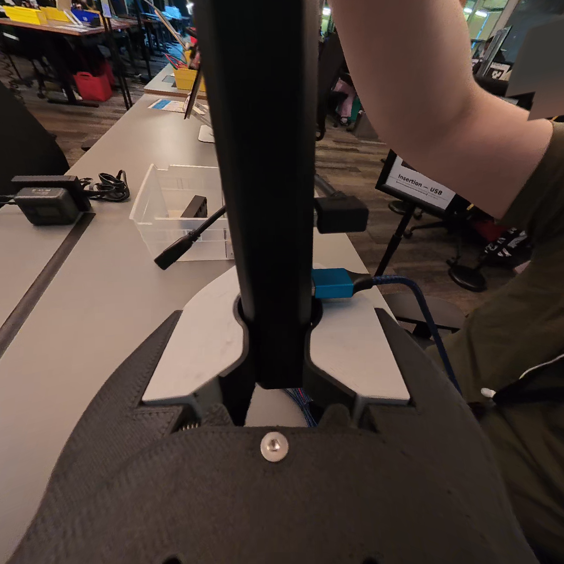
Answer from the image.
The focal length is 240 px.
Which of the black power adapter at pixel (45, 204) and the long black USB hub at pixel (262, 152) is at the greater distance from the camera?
black power adapter

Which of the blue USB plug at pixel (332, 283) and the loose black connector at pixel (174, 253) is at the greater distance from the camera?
loose black connector

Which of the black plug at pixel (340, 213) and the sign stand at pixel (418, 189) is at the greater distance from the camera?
sign stand

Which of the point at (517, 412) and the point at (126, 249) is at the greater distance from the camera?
point at (126, 249)

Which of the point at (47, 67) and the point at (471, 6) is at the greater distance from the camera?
point at (471, 6)

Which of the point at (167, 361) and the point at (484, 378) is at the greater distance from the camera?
point at (484, 378)

